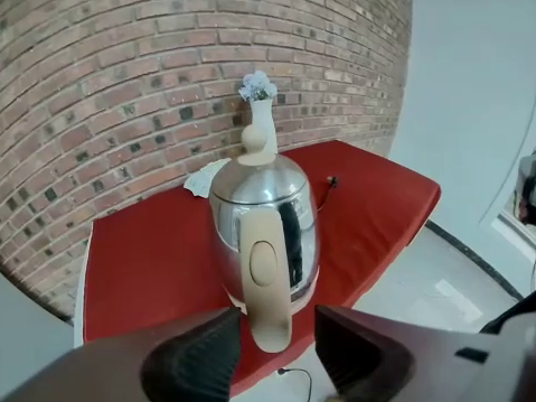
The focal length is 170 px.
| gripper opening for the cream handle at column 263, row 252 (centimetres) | 3.0 |
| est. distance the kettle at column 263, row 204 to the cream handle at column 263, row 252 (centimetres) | 4.6 |
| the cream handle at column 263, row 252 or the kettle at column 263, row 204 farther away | kettle |
